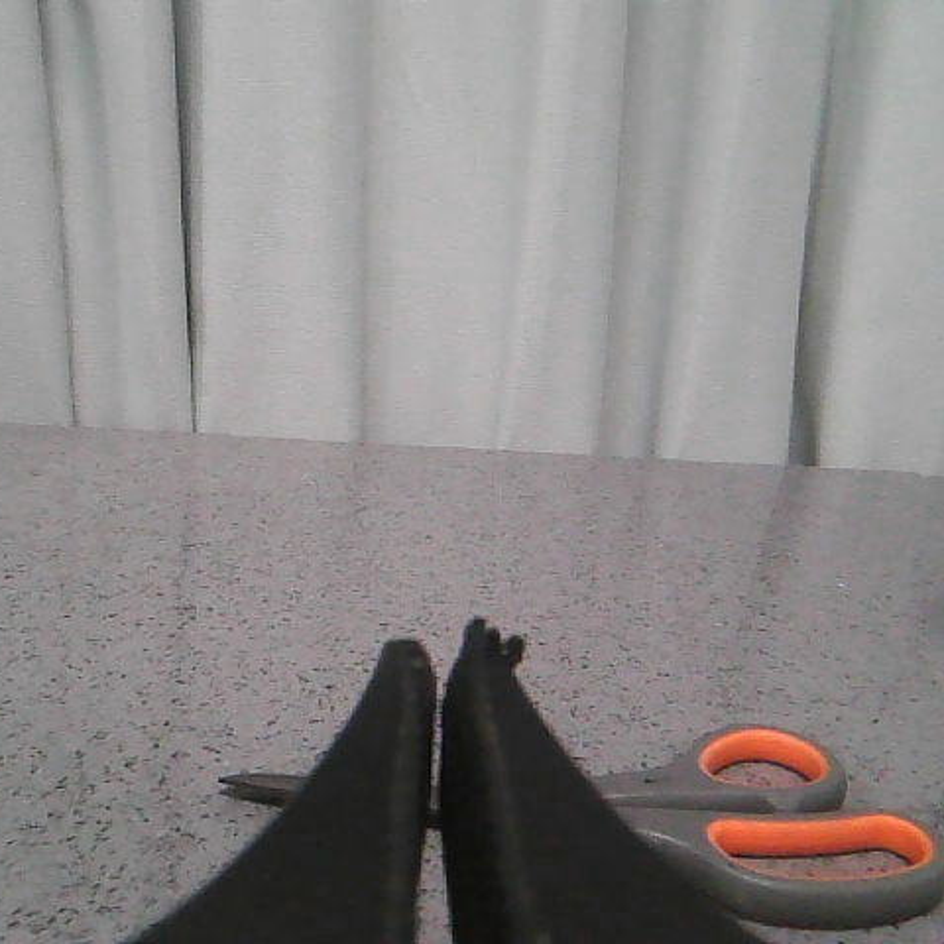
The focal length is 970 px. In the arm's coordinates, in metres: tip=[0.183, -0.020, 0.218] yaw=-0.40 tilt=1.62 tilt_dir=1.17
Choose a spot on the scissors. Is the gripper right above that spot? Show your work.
Scissors: pixel (738, 836)
Spot straight below the gripper: below the picture
Gap right in the picture ≈ 0.094 m
Gap up in the picture ≈ 0.121 m
Picture right, in the arm's axes = (cos(yaw), sin(yaw)) = (cos(-0.40), sin(-0.40)) = (0.921, -0.389)
Picture up, in the arm's axes = (-sin(yaw), cos(yaw)) = (0.389, 0.921)
Move = gap right × picture right + gap up × picture up = 0.094 × (0.921, -0.389) + 0.121 × (0.389, 0.921) = (0.134, 0.075) m
Target = tip + move = (0.183, -0.020) + (0.134, 0.075) = (0.317, 0.055) m
Length of the move = √(0.134² + 0.075²) = 0.154 m
Lined up (within 0.02 m)? 0.154 ≥ 0.02, so no
